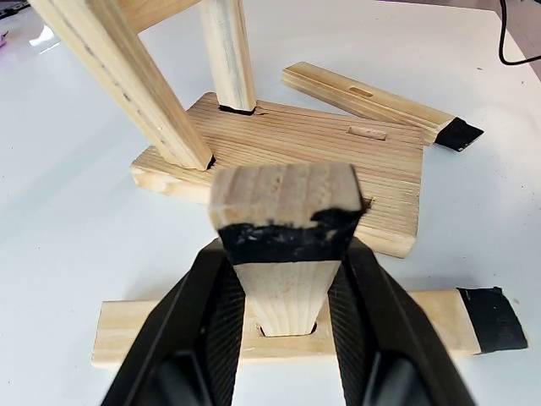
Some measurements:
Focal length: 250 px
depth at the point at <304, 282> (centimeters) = 7.2
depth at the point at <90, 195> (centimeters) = 21.9
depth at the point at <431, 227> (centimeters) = 19.7
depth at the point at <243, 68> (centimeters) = 23.6
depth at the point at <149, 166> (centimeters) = 21.0
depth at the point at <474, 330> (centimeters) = 14.5
